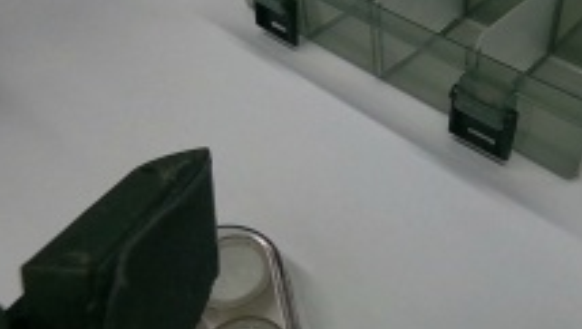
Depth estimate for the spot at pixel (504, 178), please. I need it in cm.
21.6 centimeters
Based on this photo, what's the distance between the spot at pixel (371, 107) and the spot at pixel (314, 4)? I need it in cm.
5.4 centimeters
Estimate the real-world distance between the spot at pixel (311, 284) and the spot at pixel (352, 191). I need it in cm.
4.1 centimeters
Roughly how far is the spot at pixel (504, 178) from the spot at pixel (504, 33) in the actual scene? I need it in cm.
5.5 centimeters
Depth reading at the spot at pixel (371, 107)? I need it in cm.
25.2 centimeters
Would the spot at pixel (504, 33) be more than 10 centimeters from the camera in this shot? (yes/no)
yes
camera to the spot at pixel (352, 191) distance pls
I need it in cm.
22.2 centimeters
